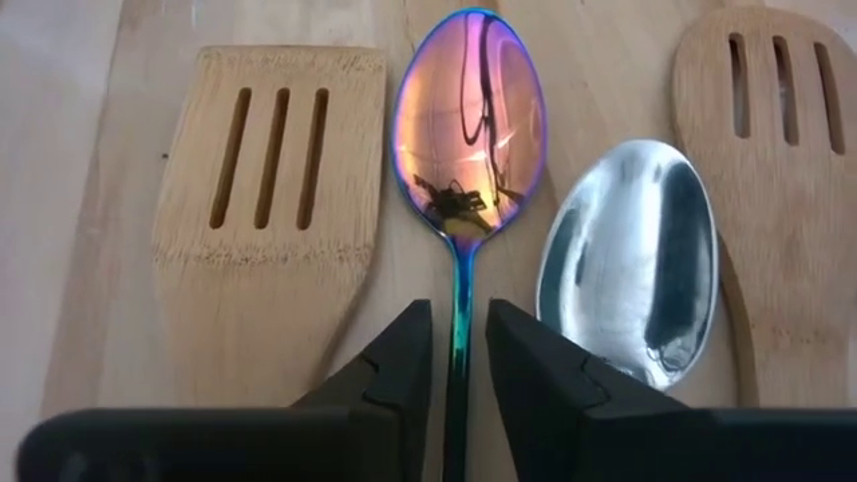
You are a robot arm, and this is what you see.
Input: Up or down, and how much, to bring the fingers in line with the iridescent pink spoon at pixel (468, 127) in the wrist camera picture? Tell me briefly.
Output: Shift 44 millimeters up to line up.
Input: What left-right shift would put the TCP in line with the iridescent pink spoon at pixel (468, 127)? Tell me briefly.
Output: 1 millimeter to the right.
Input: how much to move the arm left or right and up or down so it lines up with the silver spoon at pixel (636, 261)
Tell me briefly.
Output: Correction is 39 millimeters to the right and 16 millimeters up.
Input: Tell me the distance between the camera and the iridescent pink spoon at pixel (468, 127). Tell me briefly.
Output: Maybe 118 millimeters.
